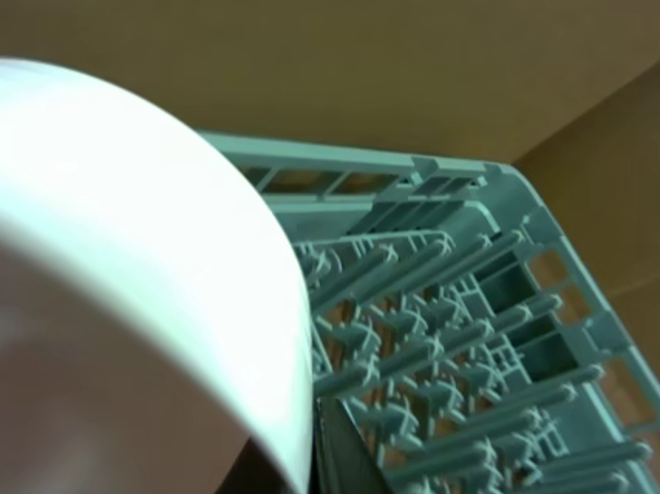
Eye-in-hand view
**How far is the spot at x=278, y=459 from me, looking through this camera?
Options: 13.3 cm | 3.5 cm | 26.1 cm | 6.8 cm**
6.8 cm

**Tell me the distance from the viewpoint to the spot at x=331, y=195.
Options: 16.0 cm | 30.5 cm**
30.5 cm

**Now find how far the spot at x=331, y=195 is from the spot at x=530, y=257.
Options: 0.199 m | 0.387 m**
0.199 m

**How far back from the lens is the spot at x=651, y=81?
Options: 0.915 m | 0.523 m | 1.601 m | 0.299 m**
0.523 m

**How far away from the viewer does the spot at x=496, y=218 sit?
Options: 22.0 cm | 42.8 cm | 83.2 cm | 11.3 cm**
42.8 cm

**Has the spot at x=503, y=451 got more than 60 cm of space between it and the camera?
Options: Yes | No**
No

